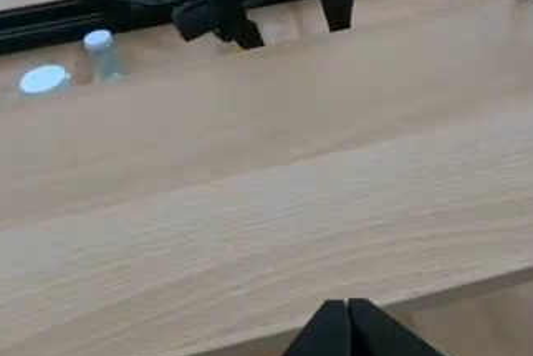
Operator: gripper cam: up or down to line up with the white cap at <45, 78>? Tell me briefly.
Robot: Up, in the camera frame.
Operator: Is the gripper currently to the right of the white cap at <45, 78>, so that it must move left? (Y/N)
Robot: Y.
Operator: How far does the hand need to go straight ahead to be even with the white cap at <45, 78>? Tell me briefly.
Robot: Still 35.9 cm.
